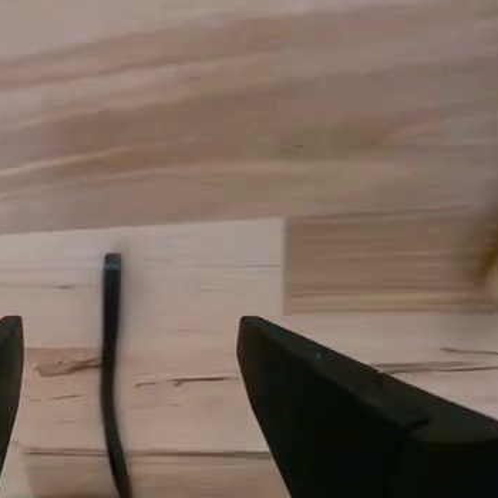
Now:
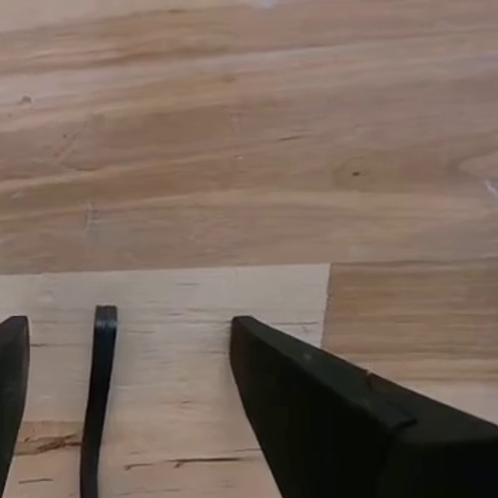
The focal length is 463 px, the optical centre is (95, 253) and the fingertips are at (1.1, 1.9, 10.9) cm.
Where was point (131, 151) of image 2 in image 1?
[126, 136]
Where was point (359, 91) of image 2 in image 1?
[295, 84]
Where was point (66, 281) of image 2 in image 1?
[86, 235]
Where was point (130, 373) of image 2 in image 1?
[135, 307]
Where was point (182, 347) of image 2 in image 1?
[176, 285]
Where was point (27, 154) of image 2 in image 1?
[51, 141]
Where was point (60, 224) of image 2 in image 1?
[79, 192]
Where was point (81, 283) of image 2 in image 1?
[96, 237]
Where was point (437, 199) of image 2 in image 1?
[367, 165]
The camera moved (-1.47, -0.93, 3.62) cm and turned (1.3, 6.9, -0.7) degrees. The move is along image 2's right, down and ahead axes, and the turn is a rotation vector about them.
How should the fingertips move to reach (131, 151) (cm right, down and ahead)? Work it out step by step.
Same point in image 1: (126, 136)
Lens distortion: small
Corrected for the turn = (126, 136) rotated by (-1.3, -6.9, 0.7) degrees = (72, 147)
Disparity in x = 72 - 131 = -59 px
Pixels from centre = 72 - 95 = -23 px
Depth = (focal length * move right - pixels from centre * move ahead) / disparity = (463 * (-1.47) - (-23) * 3.62) / (-59) = (-680.61 - (-83.26)) / (-59) = -597.35 / (-59) = 10.1 cm
Right of the camera = (x - centre x) * depth / focal length = (131 - 95) * 10.1 / 463 = 0.8 cm
Down from the camera = (y - centre y) * depth / focal length = (151 - 253) * 10.1 / 463 = -2.2 cm
From the fingertips = (right, down, depth) - fingertips = (0.8, -2.2, 10.1) - (1.1, 1.9, 10.9) = (-0.3, -4.1, -0.8) cm
If I closed now, would that point be between the fingertips? no
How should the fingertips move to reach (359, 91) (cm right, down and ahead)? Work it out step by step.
Same point in image 1: (295, 84)
Lens distortion: small
Corrected for the turn = (295, 84) rotated by (-1.3, -6.9, 0.7) degrees = (232, 105)
Disparity in x = 232 - 359 = -127 px
Pixels from centre = 232 - 95 = 137 px
Depth = (focal length * move right - pixels from centre * move ahead) / disparity = (463 * (-1.47) - 137 * 3.62) / (-127) = (-680.61 - 495.94) / (-127) = -1176.55 / (-127) = 9.3 cm
Right of the camera = (x - centre x) * depth / focal length = (359 - 95) * 9.3 / 463 = 5.3 cm
Down from the camera = (y - centre y) * depth / focal length = (91 - 253) * 9.3 / 463 = -3.3 cm
From the fingertips = (right, down, depth) - fingertips = (5.3, -3.3, 9.3) - (1.1, 1.9, 10.9) = (4.2, -5.2, -1.6) cm
If I closed now, would that point be between the fingertips? no
